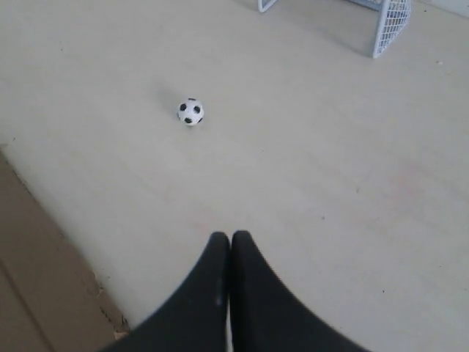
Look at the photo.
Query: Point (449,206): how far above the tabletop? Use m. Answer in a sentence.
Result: Point (449,206) is 0.000 meters above the tabletop.
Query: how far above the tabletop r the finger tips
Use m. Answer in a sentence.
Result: To bring its tips level with the tabletop, the hand must descend 0.261 meters.
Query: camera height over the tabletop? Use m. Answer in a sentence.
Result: The lens's height over the tabletop is 0.378 meters.
